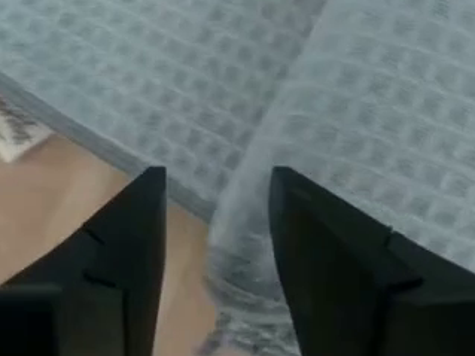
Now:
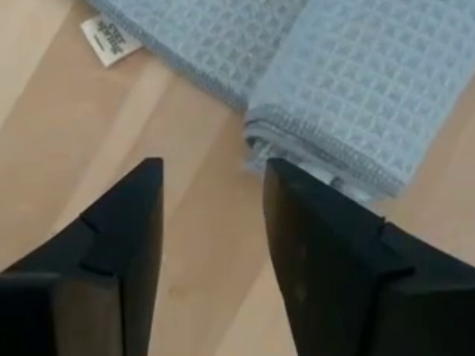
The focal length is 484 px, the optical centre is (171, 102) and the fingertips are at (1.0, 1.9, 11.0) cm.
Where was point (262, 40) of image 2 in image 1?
[236, 115]
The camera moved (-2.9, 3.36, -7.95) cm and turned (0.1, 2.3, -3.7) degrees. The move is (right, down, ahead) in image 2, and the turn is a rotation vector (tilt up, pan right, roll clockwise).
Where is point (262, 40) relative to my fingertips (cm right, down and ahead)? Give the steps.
Same point in image 1: (236, 115)
Lens distortion: small
Without the rotation = (236, 115) rotated by (-0.1, -2.3, 3.7) degrees = (215, 119)
Parallax in y = 119 - 40 = 79 px
Pixels from centre = 119 - 102 = 17 px
Depth = (focal length * move down - pixels from centre * move ahead) / parallax = (484 * 3.36 - 17 * (-7.95)) / 79 = (1626.24 - (-135.15)) / 79 = 1761.39 / 79 = 22.3 cm
Right of the camera = (x - centre x) * depth / focal length = (262 - 171) * 22.3 / 484 = 4.2 cm
Down from the camera = (y - centre y) * depth / focal length = (40 - 102) * 22.3 / 484 = -2.9 cm
Offset = (right, down, depth) - fingertips = (4.2, -2.9, 22.3) - (1.0, 1.9, 11.0) = (3.2, -4.8, 11.3) cm
Between the fingers? no
